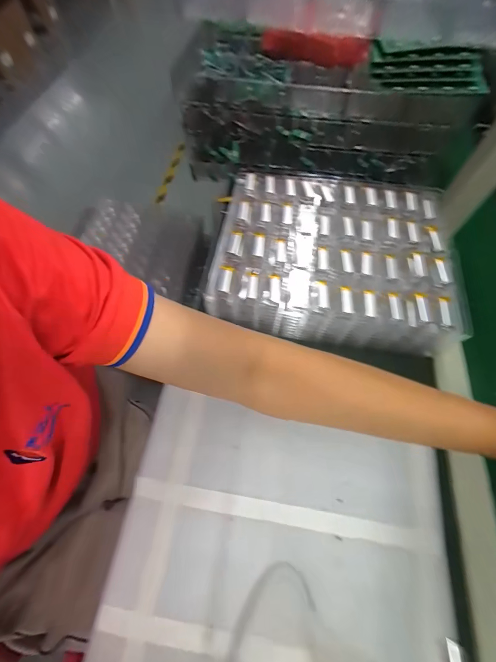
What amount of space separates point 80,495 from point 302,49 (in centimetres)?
73.2

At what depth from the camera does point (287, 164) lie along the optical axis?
0.52 meters

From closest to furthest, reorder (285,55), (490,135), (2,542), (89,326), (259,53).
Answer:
(89,326) < (2,542) < (490,135) < (285,55) < (259,53)

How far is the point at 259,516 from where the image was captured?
12.31 inches

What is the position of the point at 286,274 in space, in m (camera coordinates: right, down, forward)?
(0.052, -0.075, 0.383)

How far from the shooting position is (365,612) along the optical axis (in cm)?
26.9

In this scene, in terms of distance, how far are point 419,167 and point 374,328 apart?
1.119 ft

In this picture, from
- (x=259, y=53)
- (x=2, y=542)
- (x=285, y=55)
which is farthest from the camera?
(x=259, y=53)

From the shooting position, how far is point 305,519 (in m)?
0.31

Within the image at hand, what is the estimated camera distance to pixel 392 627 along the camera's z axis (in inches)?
10.23

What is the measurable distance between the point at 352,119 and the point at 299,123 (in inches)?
3.28

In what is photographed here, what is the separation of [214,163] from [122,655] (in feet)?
2.19

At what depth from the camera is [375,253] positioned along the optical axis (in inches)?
16.13

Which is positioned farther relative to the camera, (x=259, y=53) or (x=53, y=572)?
(x=259, y=53)

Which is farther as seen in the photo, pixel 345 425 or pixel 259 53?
pixel 259 53

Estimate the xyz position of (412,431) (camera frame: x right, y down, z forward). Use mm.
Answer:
(145, 88, 254)

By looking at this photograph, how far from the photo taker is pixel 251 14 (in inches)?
21.73

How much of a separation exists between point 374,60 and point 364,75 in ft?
0.07

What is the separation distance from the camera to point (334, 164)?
0.52m

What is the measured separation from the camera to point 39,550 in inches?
14.60

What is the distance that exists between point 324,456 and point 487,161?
0.43 metres

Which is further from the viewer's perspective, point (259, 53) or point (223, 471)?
point (259, 53)

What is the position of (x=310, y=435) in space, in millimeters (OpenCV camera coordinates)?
(76, 127, 350)
